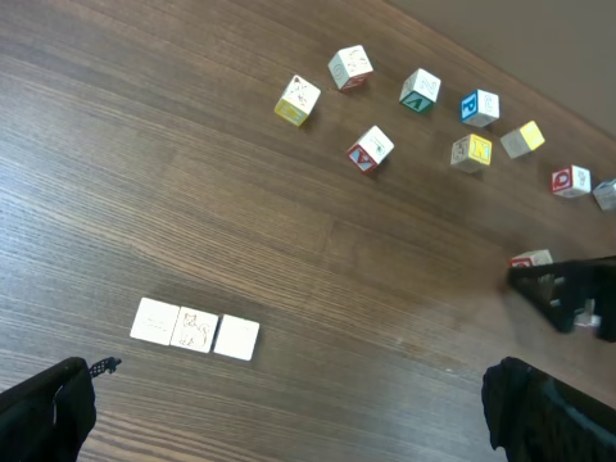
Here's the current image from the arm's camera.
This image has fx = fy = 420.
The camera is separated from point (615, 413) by 0.07 m.
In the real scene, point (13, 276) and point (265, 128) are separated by 0.25 m, point to point.
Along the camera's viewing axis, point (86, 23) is 0.36 m out.
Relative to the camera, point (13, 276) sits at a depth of 0.31 m.
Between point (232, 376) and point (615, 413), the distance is 0.32 m.
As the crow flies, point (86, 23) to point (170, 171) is 0.15 m.
